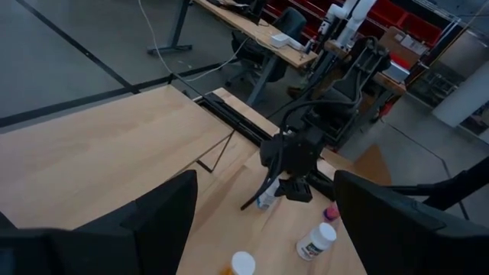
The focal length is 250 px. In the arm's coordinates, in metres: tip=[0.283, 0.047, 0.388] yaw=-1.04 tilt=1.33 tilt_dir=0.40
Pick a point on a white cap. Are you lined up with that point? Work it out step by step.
White cap: at (243, 263)
Where the gripper would land if lowered vertically: below the picture
Gap right in the picture ≈ 0.142 m
Gap up in the picture ≈ 0.149 m
Picture right, in the arm's axes = (cos(yaw), sin(yaw)) = (cos(-1.04), sin(-1.04)) = (0.506, -0.862)
Picture up, in the arm's axes = (-sin(yaw), cos(yaw)) = (0.862, 0.506)
Move = gap right × picture right + gap up × picture up = 0.142 × (0.506, -0.862) + 0.149 × (0.862, 0.506) = (0.200, -0.047) m
Target = tip + move = (0.283, 0.047) + (0.200, -0.047) = (0.483, 0.000) m
Length of the move = √(0.200² + (-0.047)²) = 0.205 m
Lined up (within 0.02 m)? 0.205 ≥ 0.02, so no
